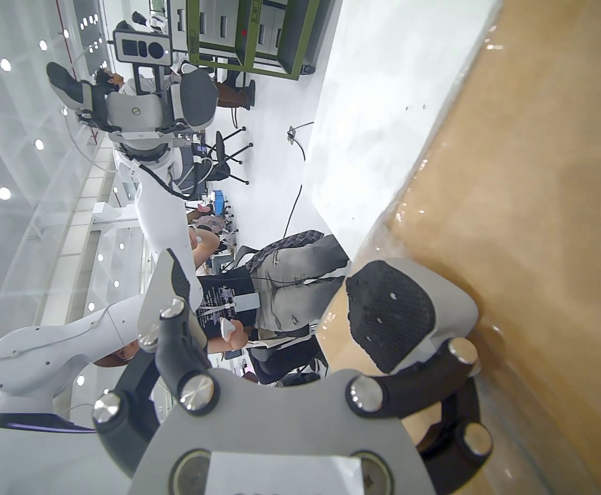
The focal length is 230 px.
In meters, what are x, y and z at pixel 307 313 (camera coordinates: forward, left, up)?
(0.868, -0.048, -0.291)

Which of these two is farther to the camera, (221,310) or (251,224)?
(251,224)

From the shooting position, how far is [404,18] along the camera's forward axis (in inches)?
9.33

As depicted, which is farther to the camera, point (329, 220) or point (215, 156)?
point (215, 156)

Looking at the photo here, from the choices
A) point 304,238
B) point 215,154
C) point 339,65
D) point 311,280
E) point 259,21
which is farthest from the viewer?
point 215,154

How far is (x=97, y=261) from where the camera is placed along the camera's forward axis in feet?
14.273

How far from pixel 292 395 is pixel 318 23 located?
6.000ft

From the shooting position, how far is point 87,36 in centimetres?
402.1

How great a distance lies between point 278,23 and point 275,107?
2.489ft

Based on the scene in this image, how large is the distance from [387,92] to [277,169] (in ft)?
6.630

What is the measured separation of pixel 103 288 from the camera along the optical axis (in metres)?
4.169

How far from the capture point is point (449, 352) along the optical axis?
0.201ft

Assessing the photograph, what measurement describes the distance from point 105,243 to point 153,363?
6034mm

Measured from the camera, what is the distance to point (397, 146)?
0.279 metres

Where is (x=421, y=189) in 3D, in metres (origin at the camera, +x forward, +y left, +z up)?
(0.077, -0.044, 0.017)

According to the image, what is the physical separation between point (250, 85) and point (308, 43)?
1.325 metres

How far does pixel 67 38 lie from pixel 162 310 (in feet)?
23.583

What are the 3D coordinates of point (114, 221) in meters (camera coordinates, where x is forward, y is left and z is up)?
(4.896, 4.055, 0.400)

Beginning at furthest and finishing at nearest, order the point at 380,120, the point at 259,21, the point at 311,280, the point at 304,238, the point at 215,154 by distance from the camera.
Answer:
the point at 215,154, the point at 259,21, the point at 304,238, the point at 311,280, the point at 380,120

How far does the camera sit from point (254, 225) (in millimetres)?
3104

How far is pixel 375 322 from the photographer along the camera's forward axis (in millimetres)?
85

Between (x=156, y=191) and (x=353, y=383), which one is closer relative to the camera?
(x=353, y=383)

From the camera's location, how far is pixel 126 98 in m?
0.231
